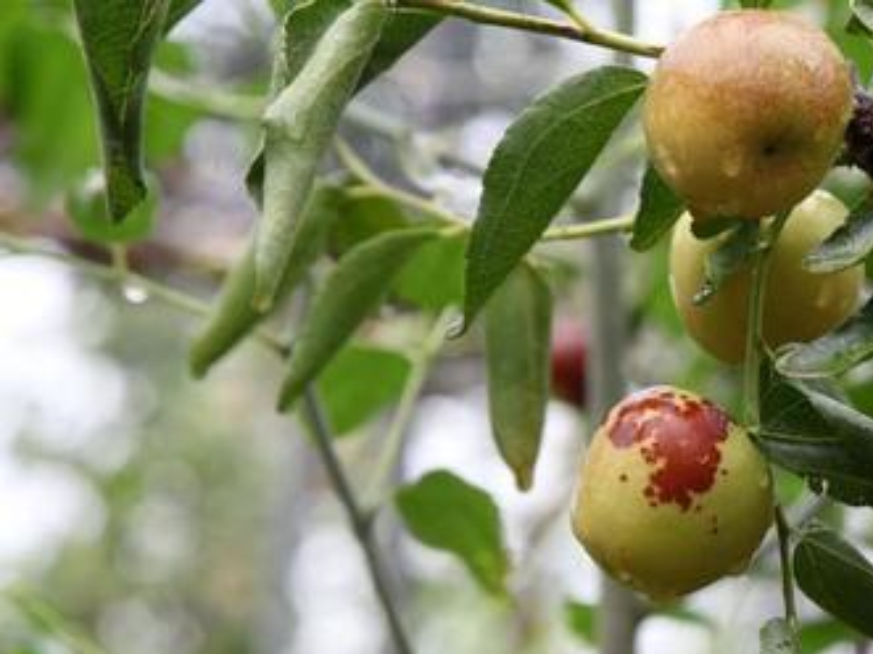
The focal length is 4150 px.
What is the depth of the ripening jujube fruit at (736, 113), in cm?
59.5
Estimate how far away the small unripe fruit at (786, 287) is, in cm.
63.7
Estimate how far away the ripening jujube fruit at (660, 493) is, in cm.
61.3
